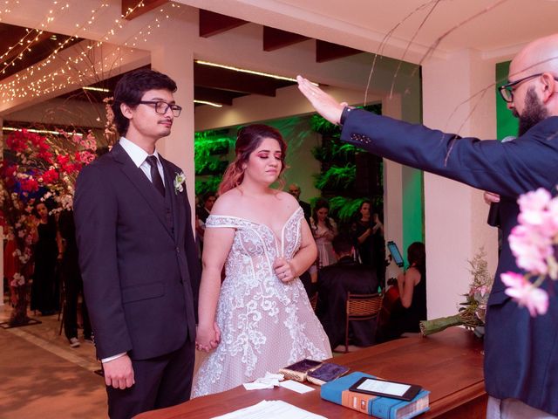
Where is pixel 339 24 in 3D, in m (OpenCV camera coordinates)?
(0.39, -1.18, 3.66)

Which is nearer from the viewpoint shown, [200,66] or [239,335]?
[239,335]

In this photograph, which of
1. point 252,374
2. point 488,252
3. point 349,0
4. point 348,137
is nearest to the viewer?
point 348,137

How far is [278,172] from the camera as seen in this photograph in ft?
9.15

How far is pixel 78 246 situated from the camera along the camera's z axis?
2.10 meters

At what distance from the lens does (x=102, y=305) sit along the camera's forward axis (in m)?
2.02

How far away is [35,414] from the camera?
407 centimetres

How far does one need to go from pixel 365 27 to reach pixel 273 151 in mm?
1494

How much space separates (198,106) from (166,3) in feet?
21.5

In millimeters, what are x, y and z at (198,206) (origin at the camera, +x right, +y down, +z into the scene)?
(-1518, -57, 10789)

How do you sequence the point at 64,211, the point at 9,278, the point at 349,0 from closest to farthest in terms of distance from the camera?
1. the point at 349,0
2. the point at 64,211
3. the point at 9,278

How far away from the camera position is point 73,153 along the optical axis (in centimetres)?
492

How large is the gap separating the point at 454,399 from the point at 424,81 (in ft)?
10.9

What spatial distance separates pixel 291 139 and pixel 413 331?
276 inches

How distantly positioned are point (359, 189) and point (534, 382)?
7.69m

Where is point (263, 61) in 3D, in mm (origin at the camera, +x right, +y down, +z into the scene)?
(-154, -1495, 5797)

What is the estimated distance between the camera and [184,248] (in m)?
2.36

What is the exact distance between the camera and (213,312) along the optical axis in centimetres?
259

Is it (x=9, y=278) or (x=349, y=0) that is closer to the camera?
(x=349, y=0)

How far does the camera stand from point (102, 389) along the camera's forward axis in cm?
460

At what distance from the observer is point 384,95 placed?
300 inches

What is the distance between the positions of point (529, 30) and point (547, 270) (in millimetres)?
3923
